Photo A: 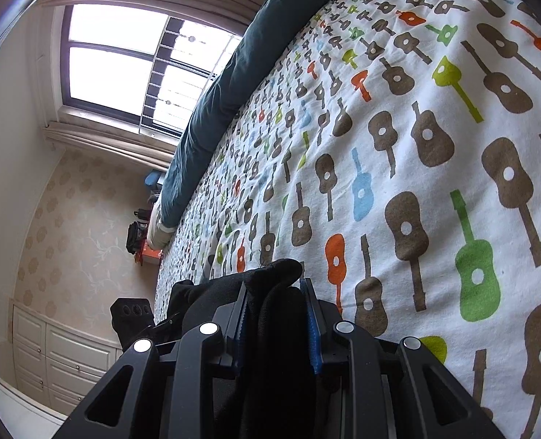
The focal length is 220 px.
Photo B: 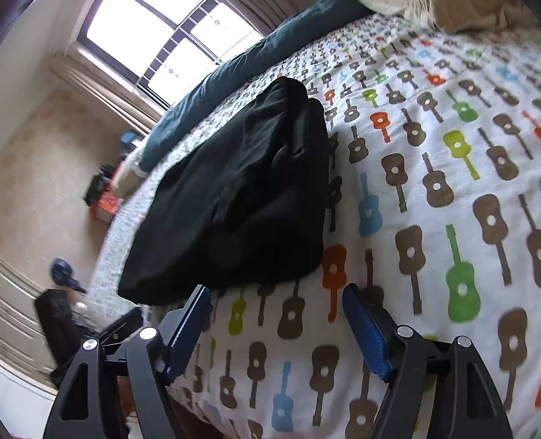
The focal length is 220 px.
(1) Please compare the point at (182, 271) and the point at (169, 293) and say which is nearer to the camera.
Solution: the point at (182, 271)
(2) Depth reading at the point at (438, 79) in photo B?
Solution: 5.2 in
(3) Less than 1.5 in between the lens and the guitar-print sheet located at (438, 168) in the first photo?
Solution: no
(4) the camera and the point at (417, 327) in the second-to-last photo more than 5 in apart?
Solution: no
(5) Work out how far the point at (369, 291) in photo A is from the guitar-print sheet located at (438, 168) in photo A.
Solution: 2.3 in
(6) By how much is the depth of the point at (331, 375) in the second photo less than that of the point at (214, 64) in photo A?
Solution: 46.6 in
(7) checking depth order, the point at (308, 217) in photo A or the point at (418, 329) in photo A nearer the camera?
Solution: the point at (418, 329) in photo A
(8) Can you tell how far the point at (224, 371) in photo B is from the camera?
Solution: 5.3 in
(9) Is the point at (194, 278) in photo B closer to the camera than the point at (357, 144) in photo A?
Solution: no
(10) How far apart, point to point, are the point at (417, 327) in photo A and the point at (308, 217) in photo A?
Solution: 3.7 in
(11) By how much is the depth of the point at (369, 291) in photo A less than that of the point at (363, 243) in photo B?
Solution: 1.4 in
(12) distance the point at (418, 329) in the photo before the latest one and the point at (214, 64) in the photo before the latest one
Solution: 68.3 in
